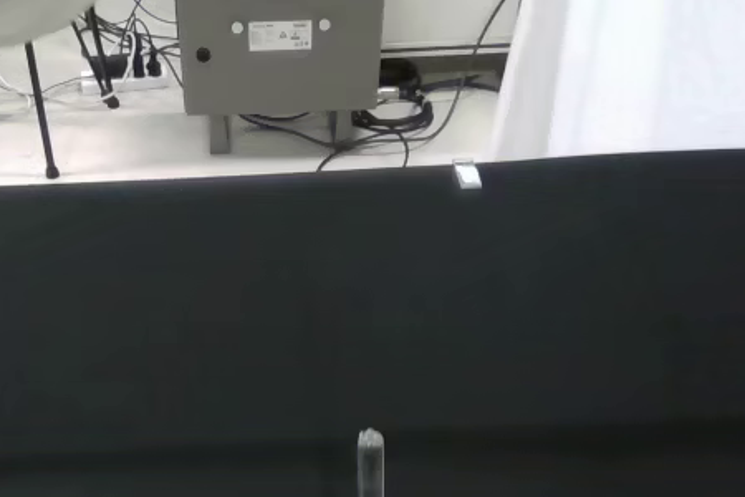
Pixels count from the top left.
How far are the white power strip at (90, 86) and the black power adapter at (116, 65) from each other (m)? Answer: 0.090
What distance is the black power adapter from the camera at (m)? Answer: 2.681
